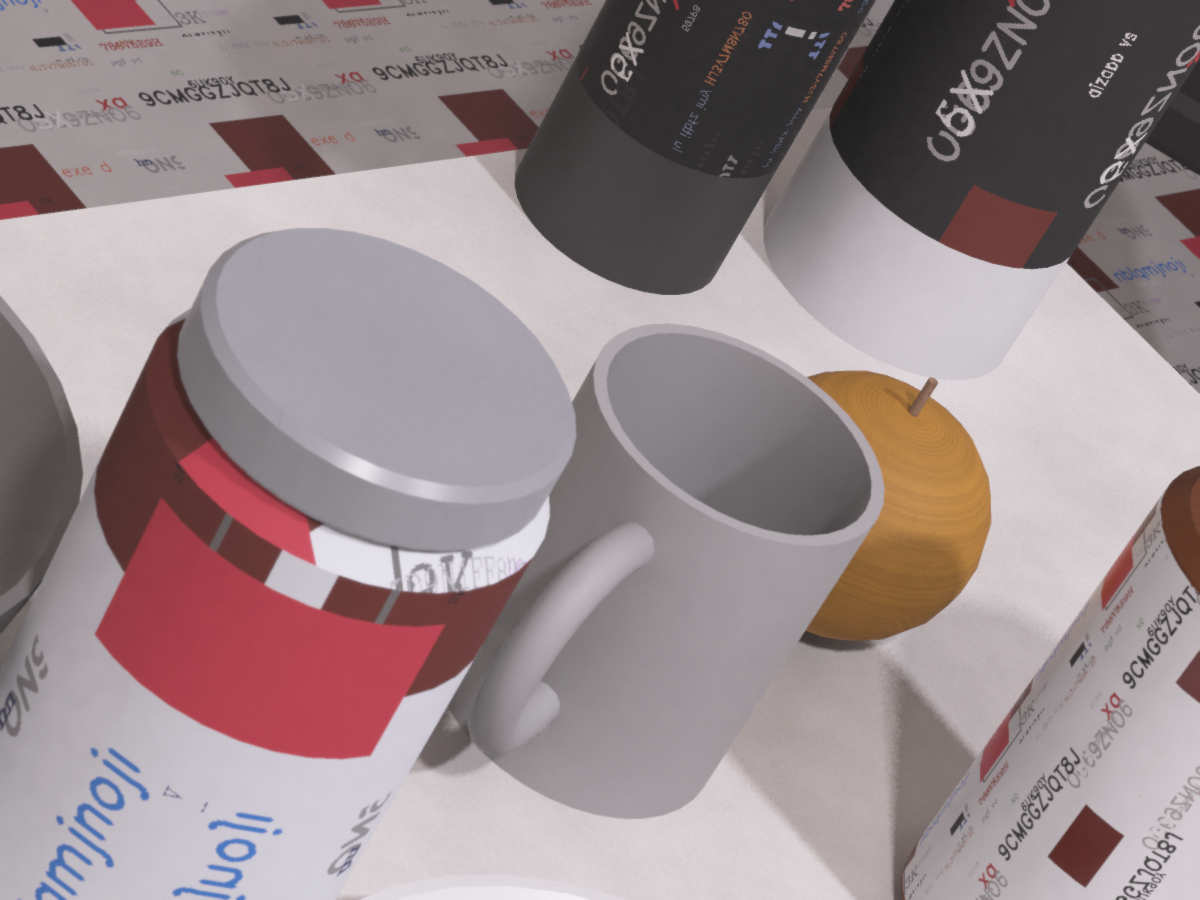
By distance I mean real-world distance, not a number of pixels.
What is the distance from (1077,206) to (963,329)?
0.046 meters

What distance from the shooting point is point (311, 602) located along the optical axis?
0.599m

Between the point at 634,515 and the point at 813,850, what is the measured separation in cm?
10.7

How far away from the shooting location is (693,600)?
2.399 feet

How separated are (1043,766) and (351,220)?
25.1 centimetres

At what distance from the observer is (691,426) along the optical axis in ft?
2.575

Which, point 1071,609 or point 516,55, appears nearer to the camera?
point 1071,609

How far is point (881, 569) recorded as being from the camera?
32.17 inches

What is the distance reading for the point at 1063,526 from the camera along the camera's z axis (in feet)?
3.075

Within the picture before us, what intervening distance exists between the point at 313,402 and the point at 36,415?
12.9 cm

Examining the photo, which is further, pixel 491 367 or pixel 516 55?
pixel 516 55

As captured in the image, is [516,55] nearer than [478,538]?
No

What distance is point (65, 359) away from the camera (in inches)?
31.75

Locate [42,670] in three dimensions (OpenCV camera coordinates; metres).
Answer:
(-0.099, 0.039, 0.636)

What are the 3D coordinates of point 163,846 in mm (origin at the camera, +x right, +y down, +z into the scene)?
(-77, 70, 633)

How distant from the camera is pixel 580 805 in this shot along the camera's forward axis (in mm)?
766

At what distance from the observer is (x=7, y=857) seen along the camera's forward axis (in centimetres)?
65.0
